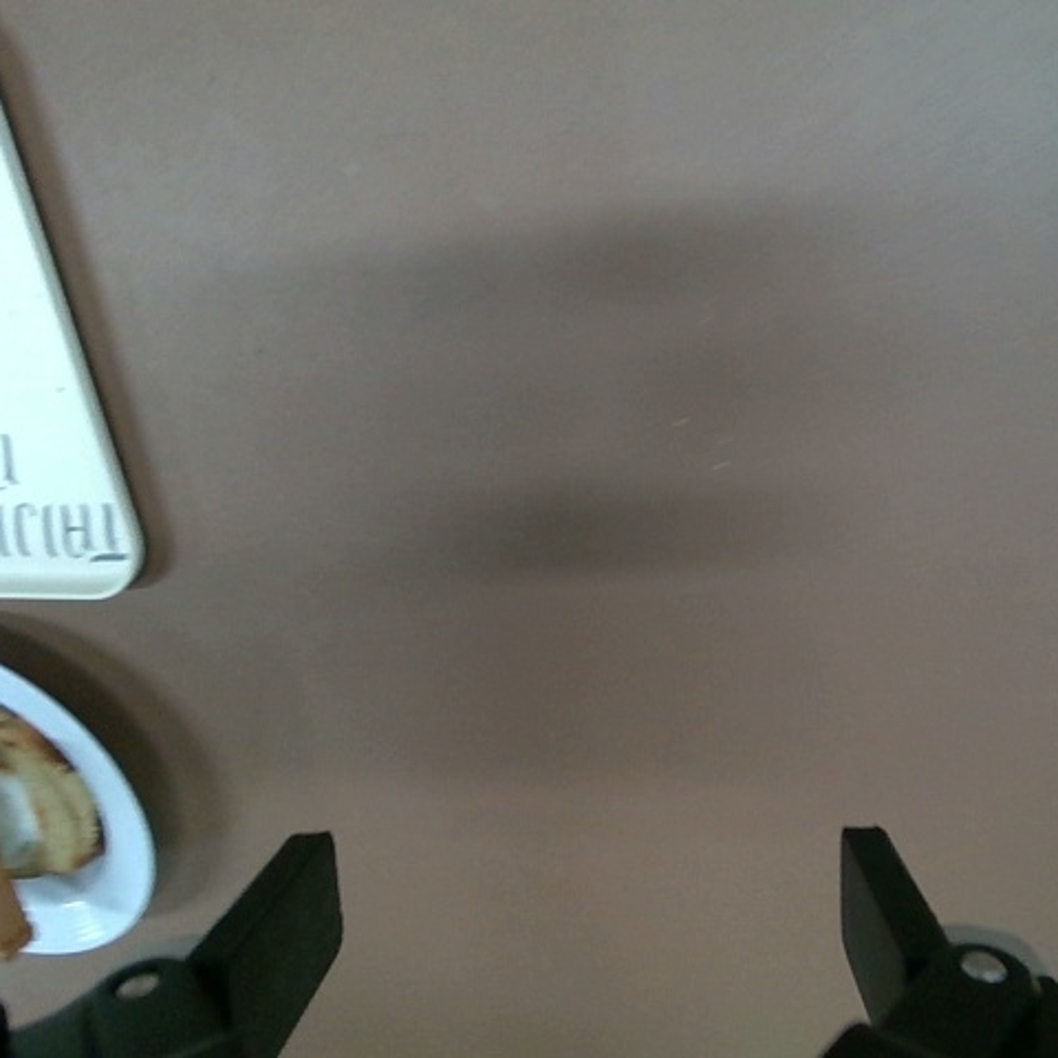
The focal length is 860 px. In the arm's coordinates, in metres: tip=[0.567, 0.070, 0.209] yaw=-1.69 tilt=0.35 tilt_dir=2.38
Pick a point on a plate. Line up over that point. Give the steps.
Plate: at (120, 869)
Where the gripper would land: (725, 485)
Gap right in the image ≈ -0.332 m
Gap up in the image ≈ -0.239 m
Image right, in the arm's axes = (cos(yaw), sin(yaw)) = (cos(-1.69), sin(-1.69)) = (-0.119, -0.993)
Image up, in the arm's axes = (-sin(yaw), cos(yaw)) = (0.993, -0.119)
Move = gap right × image right + gap up × image up = -0.332 × (-0.119, -0.993) + (-0.239) × (0.993, -0.119) = (-0.198, 0.358) m
Goal = tip + move = (0.567, 0.070) + (-0.198, 0.358) = (0.369, 0.428) m
Distance to move = √((-0.198)² + 0.358²) = 0.409 m
Already lined up (within 0.02 m)? 0.409 ≥ 0.02, so no
